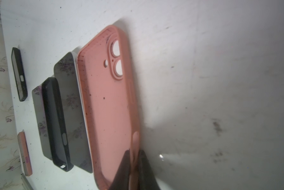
Image-frame vertical shift to point the gripper at the empty pink phone case at (111, 102) ... up
left or right from the gripper to the empty pink phone case at (111, 102) ... left
forward gap from fingertips along the tool axis to the empty pink phone case at (111, 102) ... 3.3 centimeters
